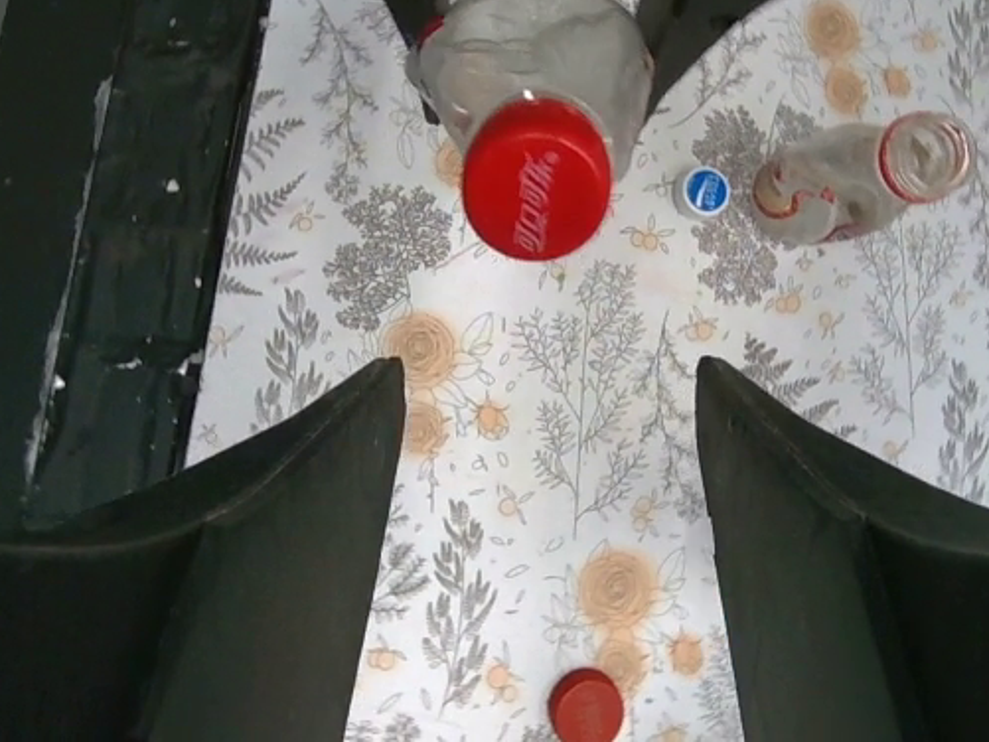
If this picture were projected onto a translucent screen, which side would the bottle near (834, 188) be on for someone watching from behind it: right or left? Left.
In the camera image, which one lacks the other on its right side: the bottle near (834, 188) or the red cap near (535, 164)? The bottle.
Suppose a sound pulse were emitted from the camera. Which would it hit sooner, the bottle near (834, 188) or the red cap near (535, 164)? The red cap.
